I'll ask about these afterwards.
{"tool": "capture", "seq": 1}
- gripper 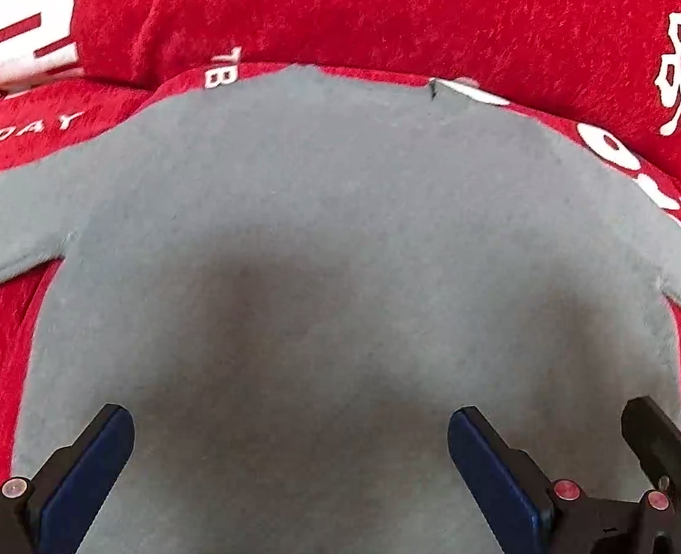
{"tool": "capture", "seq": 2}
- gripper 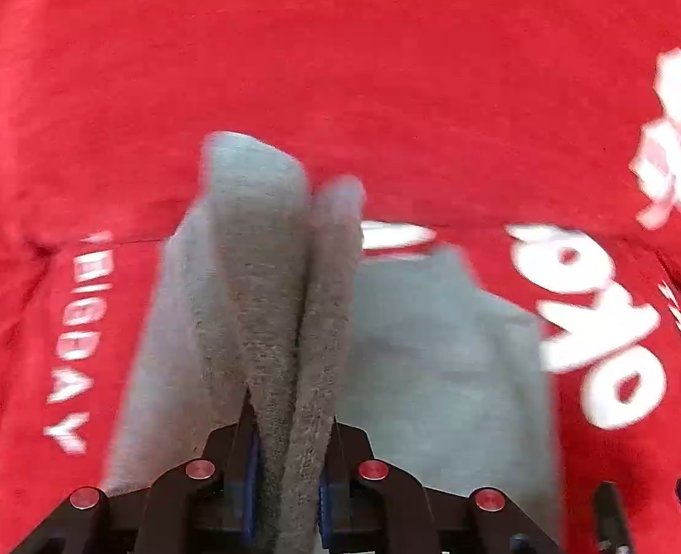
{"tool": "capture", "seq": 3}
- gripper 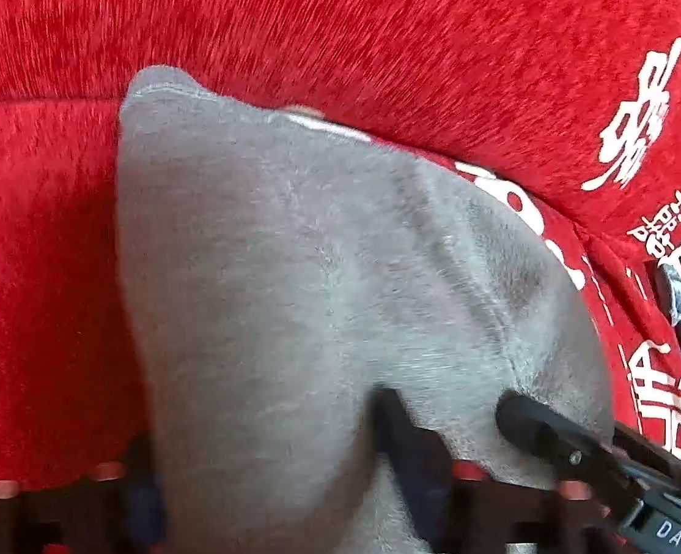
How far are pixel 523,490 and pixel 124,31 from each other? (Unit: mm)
Estimated: 228 millimeters.
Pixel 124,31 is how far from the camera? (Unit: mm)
Around 130 millimeters.
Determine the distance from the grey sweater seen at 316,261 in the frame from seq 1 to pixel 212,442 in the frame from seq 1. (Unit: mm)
104 millimeters or so.
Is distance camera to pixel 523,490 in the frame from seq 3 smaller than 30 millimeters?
Nope.
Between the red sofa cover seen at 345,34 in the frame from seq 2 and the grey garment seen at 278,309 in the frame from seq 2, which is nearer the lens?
The grey garment is nearer.
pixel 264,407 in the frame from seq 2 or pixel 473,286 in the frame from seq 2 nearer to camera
Pixel 264,407 in the frame from seq 2 is closer to the camera.
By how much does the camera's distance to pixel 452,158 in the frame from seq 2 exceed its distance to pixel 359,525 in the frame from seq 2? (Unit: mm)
Approximately 186 millimeters.
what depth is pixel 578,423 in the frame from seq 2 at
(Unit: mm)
I'd estimate 228 millimeters.
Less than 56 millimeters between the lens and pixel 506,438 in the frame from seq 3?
Nope.
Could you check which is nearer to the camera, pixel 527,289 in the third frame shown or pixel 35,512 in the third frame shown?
Pretty sure it's pixel 35,512 in the third frame shown.
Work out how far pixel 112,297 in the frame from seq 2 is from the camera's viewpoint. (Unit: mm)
Somewhere near 284 millimeters.
